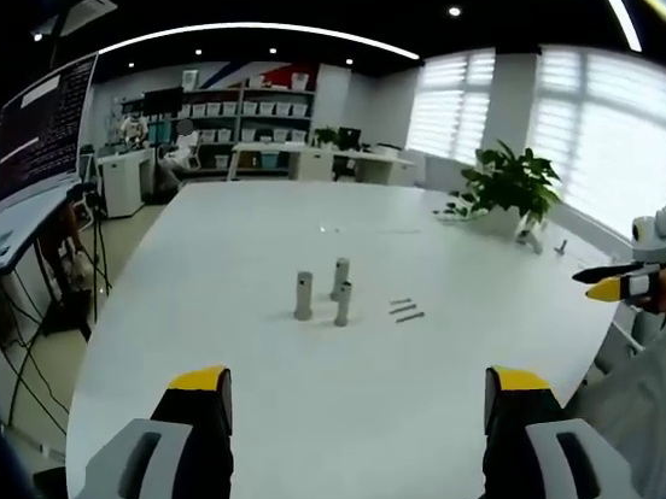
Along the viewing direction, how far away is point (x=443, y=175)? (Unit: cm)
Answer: 143.2 cm
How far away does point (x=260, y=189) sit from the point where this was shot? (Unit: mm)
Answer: 922 mm
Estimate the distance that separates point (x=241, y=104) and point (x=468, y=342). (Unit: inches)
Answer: 208.6 in
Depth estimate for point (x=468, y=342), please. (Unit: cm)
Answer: 31.2 cm
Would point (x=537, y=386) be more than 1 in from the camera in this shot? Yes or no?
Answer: yes
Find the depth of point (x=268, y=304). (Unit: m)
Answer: 0.351 m
